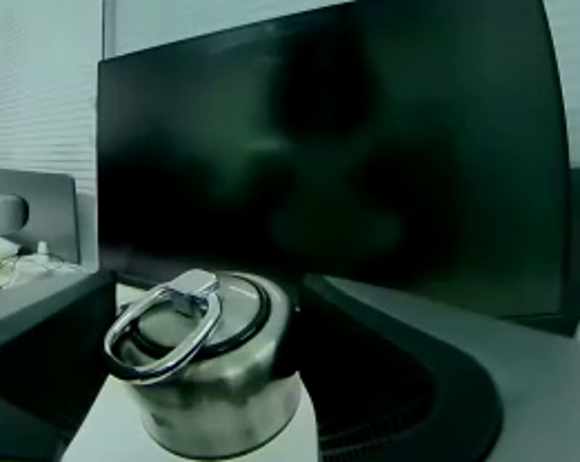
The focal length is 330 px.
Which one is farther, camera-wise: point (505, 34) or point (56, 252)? point (56, 252)
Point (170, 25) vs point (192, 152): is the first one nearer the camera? nope
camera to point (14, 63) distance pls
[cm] 73.7
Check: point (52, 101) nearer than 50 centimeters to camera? nope
